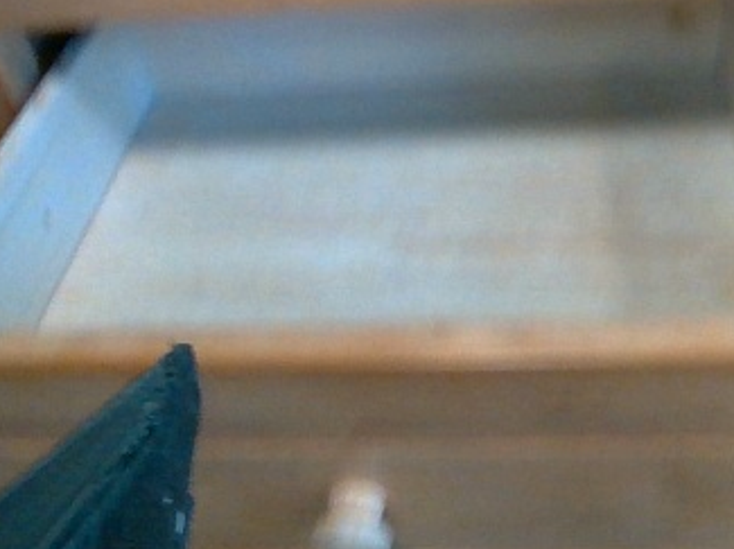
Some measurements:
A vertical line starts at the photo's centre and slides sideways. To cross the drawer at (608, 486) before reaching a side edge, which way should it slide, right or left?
Right.

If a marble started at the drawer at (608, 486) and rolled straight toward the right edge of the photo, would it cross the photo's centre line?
No.

